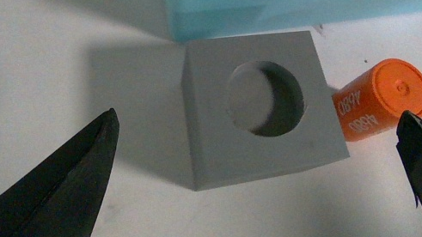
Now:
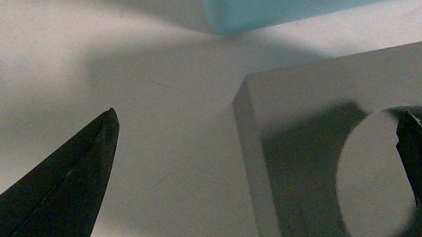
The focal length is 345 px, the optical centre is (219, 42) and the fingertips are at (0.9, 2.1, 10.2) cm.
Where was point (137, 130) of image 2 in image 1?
[119, 96]
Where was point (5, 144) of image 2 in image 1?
[32, 101]
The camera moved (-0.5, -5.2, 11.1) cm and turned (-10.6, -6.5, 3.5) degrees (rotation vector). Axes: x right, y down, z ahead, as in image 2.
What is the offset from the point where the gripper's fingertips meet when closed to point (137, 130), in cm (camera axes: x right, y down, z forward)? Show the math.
In image 1: (119, 96)
Lens distortion: small
Corrected for the turn = (119, 96) rotated by (10.6, 6.5, -3.5) degrees = (163, 36)
Shift in y = 36 - 130 = -94 px
Pixels from centre = 36 - 42 = -6 px
Depth = (focal length * move down - pixels from centre * move ahead) / shift = (345 * (-5.2) - (-6) * 11.1) / (-94) = (-1794 - (-66.6)) / (-94) = -1727.4 / (-94) = 18.4 cm
Right of the camera = (x - centre x) * depth / focal length = (137 - 219) * 18.4 / 345 = -4.4 cm
Down from the camera = (y - centre y) * depth / focal length = (130 - 42) * 18.4 / 345 = 4.7 cm
From the fingertips = (right, down, depth) - fingertips = (-4.4, 4.7, 18.4) - (0.9, 2.1, 10.2) = (-5.3, 2.6, 8.2) cm
Would the fingertips close on that exact spot? no
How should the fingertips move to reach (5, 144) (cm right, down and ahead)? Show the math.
In image 1: (32, 101)
Lens distortion: small
Corrected for the turn = (32, 101) rotated by (10.6, 6.5, -3.5) degrees = (84, 45)
Shift in y = 45 - 144 = -99 px
Pixels from centre = 45 - 42 = 3 px
Depth = (focal length * move down - pixels from centre * move ahead) / shift = (345 * (-5.2) - 3 * 11.1) / (-99) = (-1794 - 33.3) / (-99) = -1827.3 / (-99) = 18.5 cm
Right of the camera ~ -11.7 cm
Down from the camera ~ 5.6 cm
From the fingertips = (right, down, depth) - fingertips = (-11.7, 5.6, 18.5) - (0.9, 2.1, 10.2) = (-12.6, 3.5, 8.3) cm
Would the fingertips close on that exact spot? no
